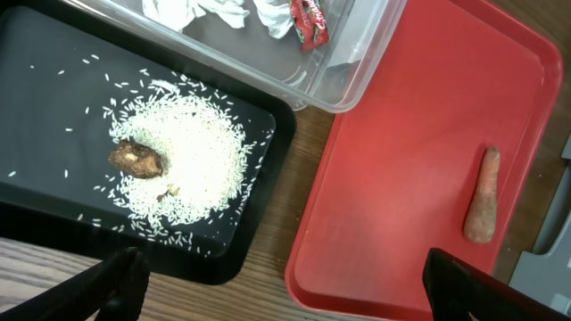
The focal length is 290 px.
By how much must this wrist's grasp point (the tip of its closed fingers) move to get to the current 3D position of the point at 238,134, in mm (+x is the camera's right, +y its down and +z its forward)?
(-47, -61, 200)

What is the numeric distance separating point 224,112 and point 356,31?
14.4cm

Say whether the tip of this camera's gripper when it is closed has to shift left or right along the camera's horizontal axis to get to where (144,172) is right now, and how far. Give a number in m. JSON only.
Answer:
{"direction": "left", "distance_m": 0.126}

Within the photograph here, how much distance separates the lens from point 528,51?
1.253 ft

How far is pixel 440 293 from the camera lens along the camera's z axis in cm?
8.6

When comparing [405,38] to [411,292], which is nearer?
[405,38]

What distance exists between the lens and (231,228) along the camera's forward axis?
308 millimetres

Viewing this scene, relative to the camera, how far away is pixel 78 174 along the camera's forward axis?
0.261m

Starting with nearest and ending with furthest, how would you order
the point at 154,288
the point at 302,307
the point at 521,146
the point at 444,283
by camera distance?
the point at 444,283 < the point at 154,288 < the point at 302,307 < the point at 521,146

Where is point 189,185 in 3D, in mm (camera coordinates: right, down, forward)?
(-96, 24, 288)

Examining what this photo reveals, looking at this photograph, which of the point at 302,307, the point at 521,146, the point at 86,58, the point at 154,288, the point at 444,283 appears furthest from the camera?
the point at 521,146

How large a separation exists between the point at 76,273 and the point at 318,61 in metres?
0.318

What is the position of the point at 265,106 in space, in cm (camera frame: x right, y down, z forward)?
(-2.1, -5.5, 29.4)

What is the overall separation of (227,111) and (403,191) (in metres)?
0.234

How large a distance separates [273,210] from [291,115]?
0.363 feet

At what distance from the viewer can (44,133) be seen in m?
0.251

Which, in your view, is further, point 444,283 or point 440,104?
point 440,104

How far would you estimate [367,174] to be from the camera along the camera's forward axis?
343mm

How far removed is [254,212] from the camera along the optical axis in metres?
0.302

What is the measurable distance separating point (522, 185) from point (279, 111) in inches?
14.29

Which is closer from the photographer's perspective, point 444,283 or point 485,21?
point 444,283

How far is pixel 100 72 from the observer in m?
0.255

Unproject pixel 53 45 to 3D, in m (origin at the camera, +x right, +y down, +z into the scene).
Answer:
(-0.198, -0.098, 0.244)

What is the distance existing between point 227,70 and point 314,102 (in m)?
0.084

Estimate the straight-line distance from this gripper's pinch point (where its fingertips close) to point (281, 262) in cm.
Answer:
25.1

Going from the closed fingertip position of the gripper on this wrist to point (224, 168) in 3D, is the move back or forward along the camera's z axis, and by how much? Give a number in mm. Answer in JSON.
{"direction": "forward", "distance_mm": 200}

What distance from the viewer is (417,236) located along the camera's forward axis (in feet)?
1.234
